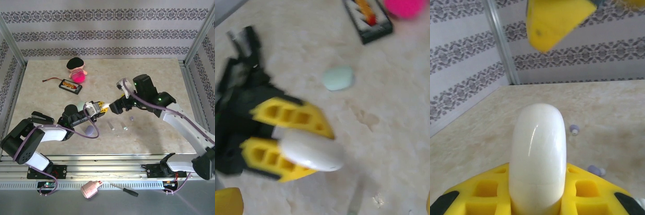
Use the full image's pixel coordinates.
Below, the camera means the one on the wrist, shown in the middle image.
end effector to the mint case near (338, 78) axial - 0.30 meters
